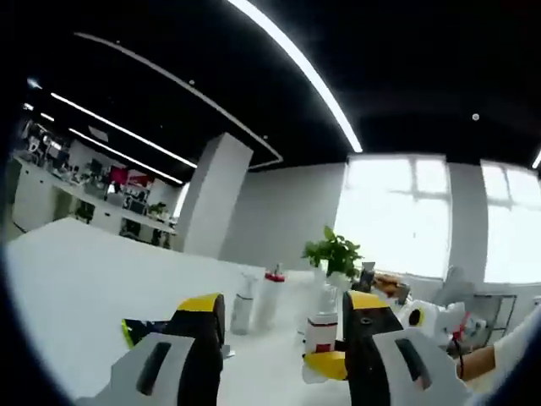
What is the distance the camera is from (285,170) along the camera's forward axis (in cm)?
348.8

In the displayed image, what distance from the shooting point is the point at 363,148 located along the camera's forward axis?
7.255 ft

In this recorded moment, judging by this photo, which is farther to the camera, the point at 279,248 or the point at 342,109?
the point at 279,248

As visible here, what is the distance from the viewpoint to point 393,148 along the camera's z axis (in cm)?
225.0

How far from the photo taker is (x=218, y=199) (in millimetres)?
2768

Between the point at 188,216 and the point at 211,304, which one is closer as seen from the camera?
the point at 211,304

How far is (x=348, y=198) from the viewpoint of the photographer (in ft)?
8.169

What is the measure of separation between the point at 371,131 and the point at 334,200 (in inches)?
47.85

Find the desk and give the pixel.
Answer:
(77, 271)

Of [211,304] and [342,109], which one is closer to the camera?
[211,304]

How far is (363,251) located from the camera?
213.1 cm

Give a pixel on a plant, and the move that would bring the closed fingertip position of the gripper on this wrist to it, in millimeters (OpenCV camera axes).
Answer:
[335,252], offset (310, 163, 810)

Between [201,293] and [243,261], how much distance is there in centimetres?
303.8

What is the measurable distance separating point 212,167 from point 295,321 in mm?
2685

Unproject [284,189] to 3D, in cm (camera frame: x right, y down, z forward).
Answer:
(9.9, -45.5, 332.8)

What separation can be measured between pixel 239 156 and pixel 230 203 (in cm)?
85.2

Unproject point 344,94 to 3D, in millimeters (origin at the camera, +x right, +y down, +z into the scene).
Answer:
(799, -1456, 1732)

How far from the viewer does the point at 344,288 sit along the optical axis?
2.904ft

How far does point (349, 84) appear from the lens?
156.1 centimetres
